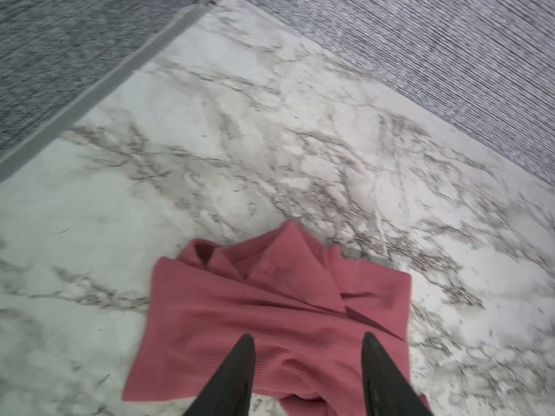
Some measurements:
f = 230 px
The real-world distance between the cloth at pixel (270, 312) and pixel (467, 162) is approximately 446 millimeters.
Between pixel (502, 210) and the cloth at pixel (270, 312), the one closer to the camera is the cloth at pixel (270, 312).
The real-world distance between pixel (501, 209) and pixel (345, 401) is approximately 416 millimeters.
